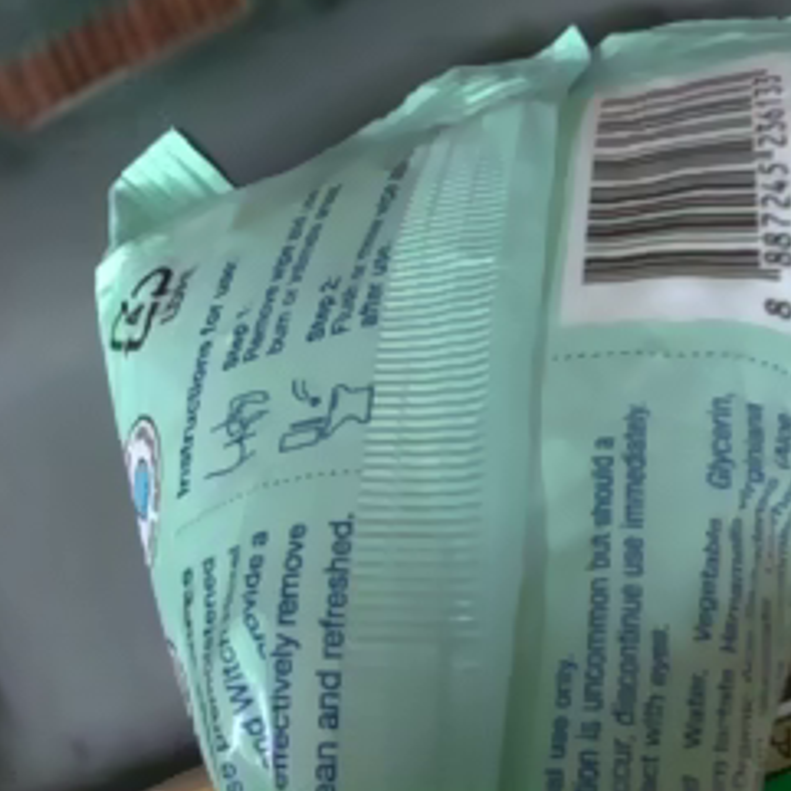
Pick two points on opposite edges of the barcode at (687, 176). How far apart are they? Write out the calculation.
True span ≈ 1.2 cm
Endpoints: (593, 178), (757, 175)
Span in pixels = √((757 − 593)² + (178 − 175)²) = 164 px
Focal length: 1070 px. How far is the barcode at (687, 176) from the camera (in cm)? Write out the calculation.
Distance from the camera = focal length × true span / span in pixels = 1070 × 1.2 / 164 = 7.8 cm
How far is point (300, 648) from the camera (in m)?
0.073
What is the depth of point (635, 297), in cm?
7.5
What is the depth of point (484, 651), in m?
0.070
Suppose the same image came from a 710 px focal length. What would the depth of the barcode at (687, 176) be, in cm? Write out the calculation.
Distance from the camera = focal length × true span / span in pixels = 710 × 1.2 / 164 = 5.2 cm
